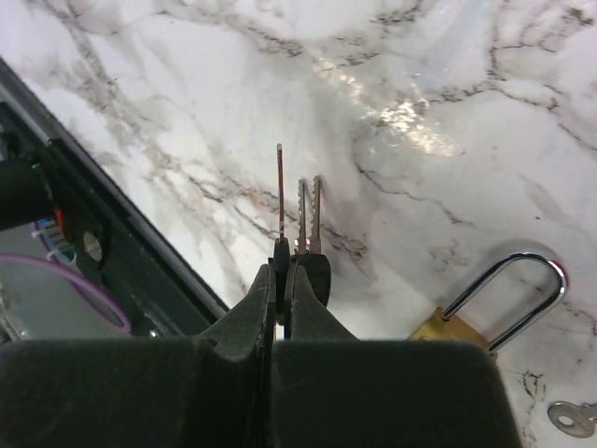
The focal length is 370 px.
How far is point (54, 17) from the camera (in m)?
0.26
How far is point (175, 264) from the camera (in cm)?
29.5
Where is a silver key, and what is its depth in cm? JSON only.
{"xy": [562, 413], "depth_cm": 14.4}
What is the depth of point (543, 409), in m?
0.15
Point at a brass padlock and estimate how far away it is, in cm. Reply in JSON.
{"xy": [444, 326], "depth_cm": 15.2}
